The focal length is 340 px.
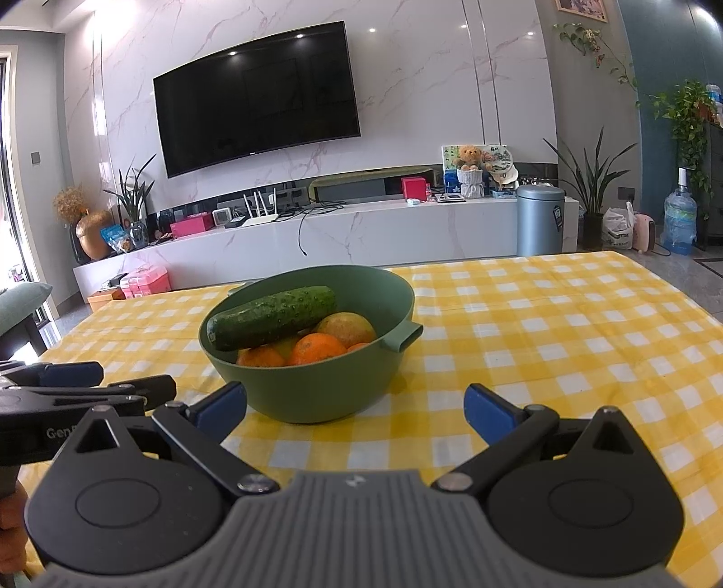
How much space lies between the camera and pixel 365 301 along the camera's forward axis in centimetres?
36.9

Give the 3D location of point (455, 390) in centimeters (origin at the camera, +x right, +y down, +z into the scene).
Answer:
(8.8, 7.6, 28.6)

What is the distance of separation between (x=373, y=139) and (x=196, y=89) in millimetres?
1098

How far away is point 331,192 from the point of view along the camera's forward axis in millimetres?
1885

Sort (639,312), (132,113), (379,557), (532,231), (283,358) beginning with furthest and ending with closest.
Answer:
(132,113) > (532,231) > (639,312) > (283,358) > (379,557)

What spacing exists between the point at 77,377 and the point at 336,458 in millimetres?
200

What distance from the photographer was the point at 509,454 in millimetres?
64

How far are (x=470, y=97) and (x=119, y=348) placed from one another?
1950 millimetres

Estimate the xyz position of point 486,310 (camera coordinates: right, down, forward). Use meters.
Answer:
(0.164, 0.007, 0.406)

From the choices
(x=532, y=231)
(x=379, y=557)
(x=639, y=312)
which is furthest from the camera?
(x=532, y=231)

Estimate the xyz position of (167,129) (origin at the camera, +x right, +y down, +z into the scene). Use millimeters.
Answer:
(-1149, -1068, 1628)

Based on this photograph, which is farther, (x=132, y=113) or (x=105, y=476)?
(x=132, y=113)

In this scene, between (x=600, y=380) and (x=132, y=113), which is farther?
(x=132, y=113)

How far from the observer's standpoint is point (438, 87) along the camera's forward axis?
5.106 feet

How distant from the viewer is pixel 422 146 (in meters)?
1.722

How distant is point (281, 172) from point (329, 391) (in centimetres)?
184.6

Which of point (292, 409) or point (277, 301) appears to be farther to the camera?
point (277, 301)

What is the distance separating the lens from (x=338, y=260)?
1776 millimetres

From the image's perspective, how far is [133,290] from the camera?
1.727m

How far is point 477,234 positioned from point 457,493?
1761mm

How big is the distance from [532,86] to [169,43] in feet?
7.457

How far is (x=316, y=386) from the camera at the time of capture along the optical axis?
8.85 inches

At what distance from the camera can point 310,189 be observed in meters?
1.872
